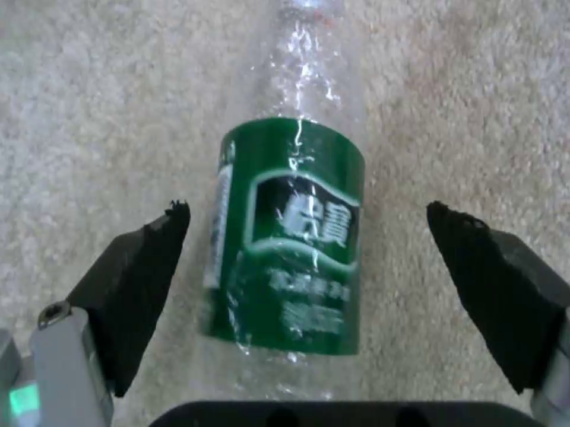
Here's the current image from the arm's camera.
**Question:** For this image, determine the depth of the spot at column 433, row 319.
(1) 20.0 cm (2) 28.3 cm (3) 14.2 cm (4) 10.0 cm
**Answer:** 3

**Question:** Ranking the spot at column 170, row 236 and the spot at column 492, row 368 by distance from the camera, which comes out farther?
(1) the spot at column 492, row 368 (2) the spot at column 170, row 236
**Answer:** 1

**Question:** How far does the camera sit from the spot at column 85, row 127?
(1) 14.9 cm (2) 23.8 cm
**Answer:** 1

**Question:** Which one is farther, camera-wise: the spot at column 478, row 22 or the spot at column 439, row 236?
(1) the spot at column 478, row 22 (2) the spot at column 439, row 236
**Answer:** 1

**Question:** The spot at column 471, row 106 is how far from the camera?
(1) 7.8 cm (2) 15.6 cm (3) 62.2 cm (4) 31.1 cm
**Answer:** 2

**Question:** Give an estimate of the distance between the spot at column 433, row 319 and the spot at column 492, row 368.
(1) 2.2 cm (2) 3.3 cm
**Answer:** 2

